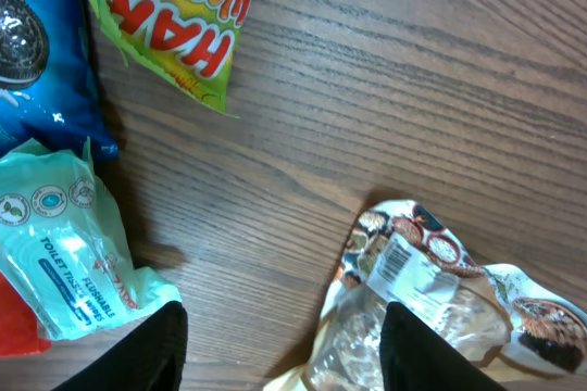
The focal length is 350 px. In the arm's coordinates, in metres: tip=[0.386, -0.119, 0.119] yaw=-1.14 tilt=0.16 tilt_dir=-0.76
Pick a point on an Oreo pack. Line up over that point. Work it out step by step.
Oreo pack: pixel (30, 76)
Going straight down, the gripper lands at: (247, 170)
Offset right in the image ≈ -0.090 m
Offset up in the image ≈ 0.057 m
Image right, in the arm's axes = (cos(yaw), sin(yaw)) = (cos(-1.14), sin(-1.14)) = (0.418, -0.909)
Image up, in the arm's axes = (-sin(yaw), cos(yaw)) = (0.909, 0.418)
Move = offset right × image right + offset up × image up = -0.090 × (0.418, -0.909) + 0.057 × (0.909, 0.418) = (0.014, 0.106) m
New position = tip + move = (0.386, -0.119) + (0.014, 0.106) = (0.400, -0.013) m
Length of the move = √(0.014² + 0.106²) = 0.107 m
Lined up to begin with (within 0.02 m)? 0.107 ≥ 0.02, so no
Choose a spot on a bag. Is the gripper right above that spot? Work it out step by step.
Bag: pixel (388, 266)
Going straight down, the gripper lands at: (247, 170)
Offset right in the image ≈ 0.089 m
Offset up in the image ≈ -0.062 m
Image right, in the arm's axes = (cos(yaw), sin(yaw)) = (cos(-1.14), sin(-1.14)) = (0.418, -0.909)
Image up, in the arm's axes = (-sin(yaw), cos(yaw)) = (0.909, 0.418)
Move = offset right × image right + offset up × image up = 0.089 × (0.418, -0.909) + (-0.062) × (0.909, 0.418) = (-0.019, -0.107) m
New position = tip + move = (0.386, -0.119) + (-0.019, -0.107) = (0.367, -0.226) m
Length of the move = √((-0.019)² + (-0.107)²) = 0.109 m
Lined up (within 0.02 m)? 0.109 ≥ 0.02, so no
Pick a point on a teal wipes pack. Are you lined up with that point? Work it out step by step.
Teal wipes pack: pixel (37, 204)
Going straight down, the gripper lands at: (247, 170)
Offset right in the image ≈ -0.095 m
Offset up in the image ≈ 0.004 m
Image right, in the arm's axes = (cos(yaw), sin(yaw)) = (cos(-1.14), sin(-1.14)) = (0.418, -0.909)
Image up, in the arm's axes = (-sin(yaw), cos(yaw)) = (0.909, 0.418)
Move = offset right × image right + offset up × image up = -0.095 × (0.418, -0.909) + 0.004 × (0.909, 0.418) = (-0.036, 0.088) m
New position = tip + move = (0.386, -0.119) + (-0.036, 0.088) = (0.350, -0.031) m
Length of the move = √((-0.036)² + 0.088²) = 0.095 m
Lined up (within 0.02 m)? 0.095 ≥ 0.02, so no
